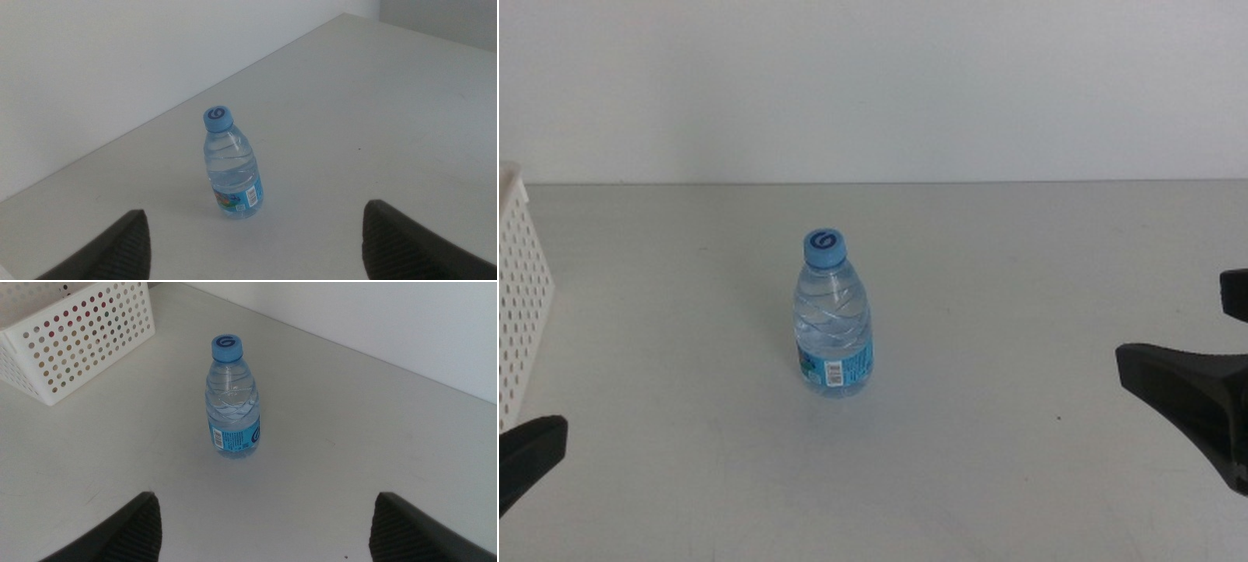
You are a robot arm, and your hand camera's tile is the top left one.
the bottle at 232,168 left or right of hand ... Left
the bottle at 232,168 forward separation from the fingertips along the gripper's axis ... 27.4 cm
